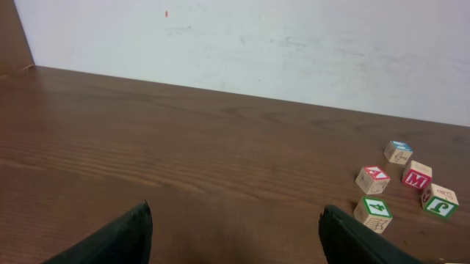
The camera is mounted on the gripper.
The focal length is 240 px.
Would you need to add to the cube at pixel (372,180)'s x-coordinate to reach the centre's x? no
Which vertical rule-of-thirds line is the cube at pixel (372,180) farther from: right or left? left
